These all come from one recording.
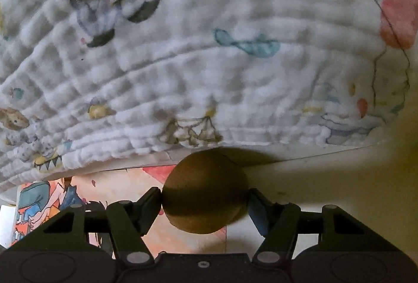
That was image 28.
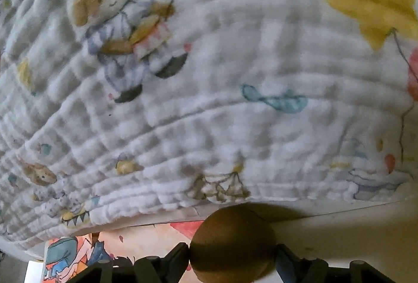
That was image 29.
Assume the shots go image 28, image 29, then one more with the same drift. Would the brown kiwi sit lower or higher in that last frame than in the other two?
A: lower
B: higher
A
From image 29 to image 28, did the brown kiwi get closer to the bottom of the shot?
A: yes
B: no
B
